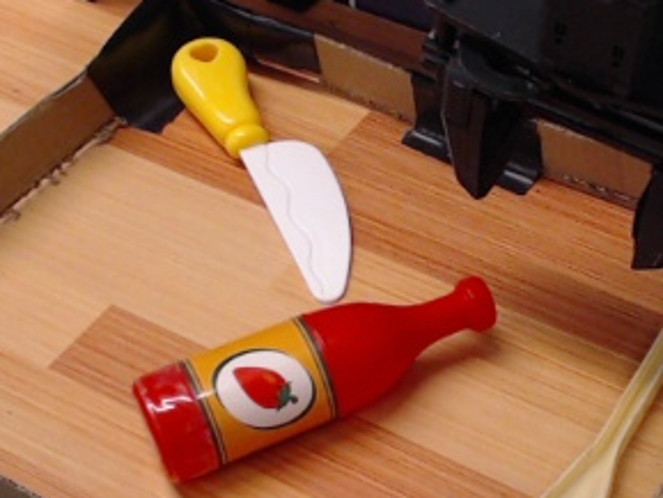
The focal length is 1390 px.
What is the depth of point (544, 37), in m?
0.358
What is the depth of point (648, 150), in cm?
38.3
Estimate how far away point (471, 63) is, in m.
0.384
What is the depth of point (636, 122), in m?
0.382
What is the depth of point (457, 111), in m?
0.393
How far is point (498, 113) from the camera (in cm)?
40.7
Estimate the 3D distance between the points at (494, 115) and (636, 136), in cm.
4.5
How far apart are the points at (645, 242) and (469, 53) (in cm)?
7.4
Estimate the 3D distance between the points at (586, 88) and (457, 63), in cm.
4.1
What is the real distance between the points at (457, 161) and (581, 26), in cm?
7.9
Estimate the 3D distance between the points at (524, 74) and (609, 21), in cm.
5.1
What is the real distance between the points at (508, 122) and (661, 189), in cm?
6.4
